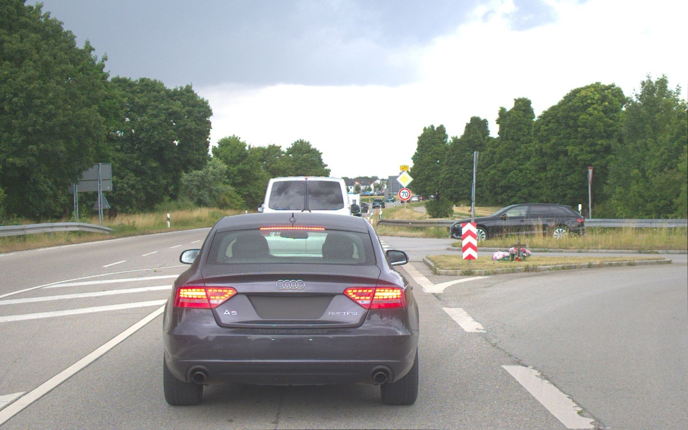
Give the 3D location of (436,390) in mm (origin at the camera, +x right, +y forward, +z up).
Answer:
(746, 9616, -1401)

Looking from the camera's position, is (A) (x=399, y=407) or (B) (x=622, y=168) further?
(B) (x=622, y=168)

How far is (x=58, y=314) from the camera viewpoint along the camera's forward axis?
16068 mm

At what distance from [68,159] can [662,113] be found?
1360 inches

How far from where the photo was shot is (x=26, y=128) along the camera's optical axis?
4955 cm

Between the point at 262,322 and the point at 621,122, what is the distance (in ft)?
234

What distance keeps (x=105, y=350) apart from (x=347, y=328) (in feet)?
16.5

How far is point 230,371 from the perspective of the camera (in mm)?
7712

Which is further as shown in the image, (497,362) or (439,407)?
(497,362)

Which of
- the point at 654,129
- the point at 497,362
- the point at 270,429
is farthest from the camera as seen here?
the point at 654,129

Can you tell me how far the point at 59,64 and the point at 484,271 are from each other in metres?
30.4

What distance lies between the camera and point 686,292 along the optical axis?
2040 centimetres

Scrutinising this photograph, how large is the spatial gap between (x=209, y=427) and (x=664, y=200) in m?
56.3

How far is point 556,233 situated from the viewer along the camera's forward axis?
3892 cm

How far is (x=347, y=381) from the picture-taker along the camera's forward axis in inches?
307

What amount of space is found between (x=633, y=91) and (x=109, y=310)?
216ft

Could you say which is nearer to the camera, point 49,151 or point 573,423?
point 573,423

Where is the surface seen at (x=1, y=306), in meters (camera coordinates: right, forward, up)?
(-4.73, 17.06, -1.33)

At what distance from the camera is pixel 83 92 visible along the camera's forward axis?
168 ft

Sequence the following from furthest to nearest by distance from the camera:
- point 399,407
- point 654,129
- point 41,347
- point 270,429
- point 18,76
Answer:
1. point 654,129
2. point 18,76
3. point 41,347
4. point 399,407
5. point 270,429

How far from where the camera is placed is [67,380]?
10.2m

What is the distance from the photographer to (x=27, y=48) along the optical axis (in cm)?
4987

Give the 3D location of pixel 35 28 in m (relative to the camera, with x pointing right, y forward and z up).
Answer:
(-12.79, 51.27, 7.54)
